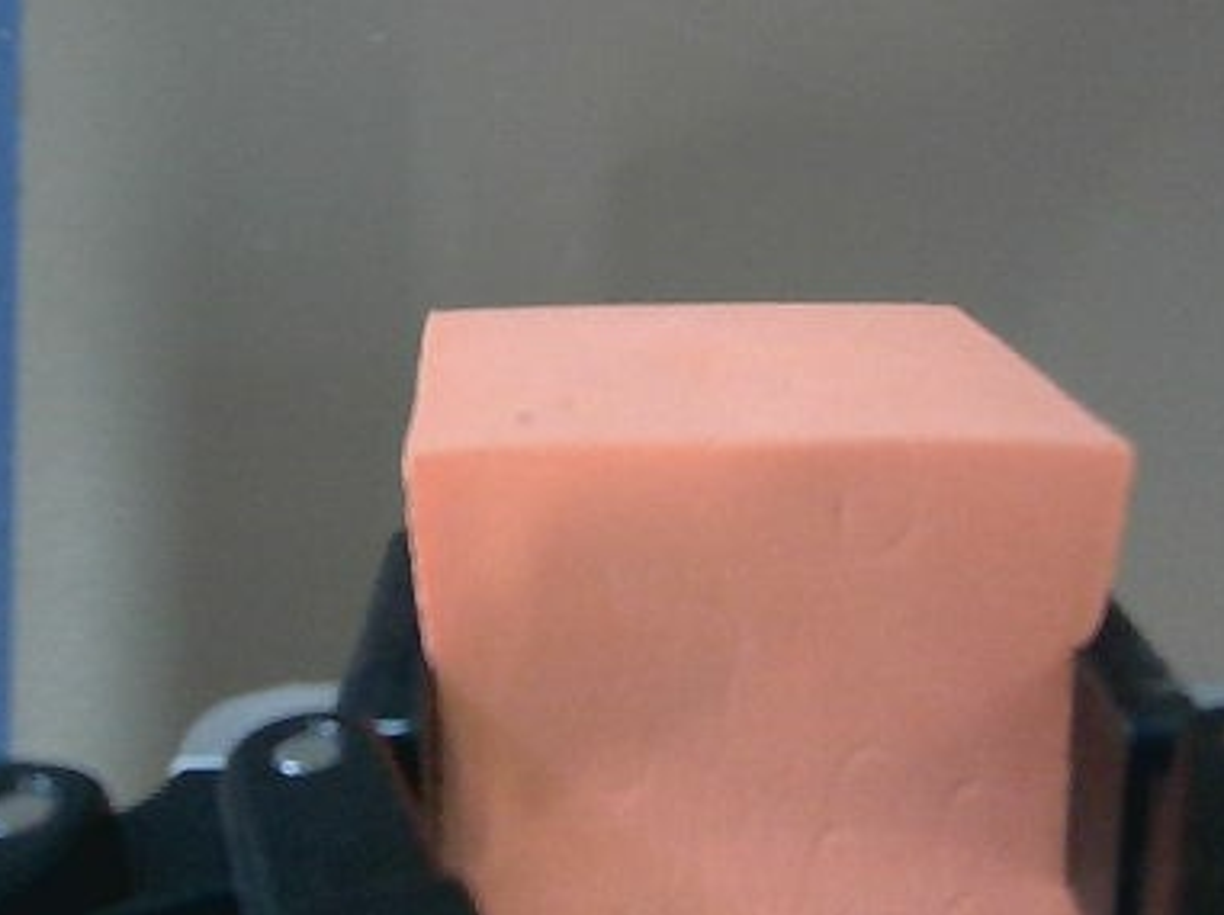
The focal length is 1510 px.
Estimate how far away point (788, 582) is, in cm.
12.5
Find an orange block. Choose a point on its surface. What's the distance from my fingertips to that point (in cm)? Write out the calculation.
Where the fingertips would meet: at (731, 609), depth ~ 15.9 cm
Orange block: at (766, 569), depth ~ 12.4 cm
Ahead = object depth - fingertip depth = 12.4 - 15.9 = -3.5 cm
Right of the fingertips ~ 0.0 cm
Down from the fingertips ~ -1.2 cm
Distance = sqrt(ahead**2 + right**2 + down**2) = sqrt((-3.5)**2 + 0.0**2 + (-1.2)**2) = 3.7 cm
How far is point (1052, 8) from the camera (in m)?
0.23
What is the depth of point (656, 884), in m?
0.13
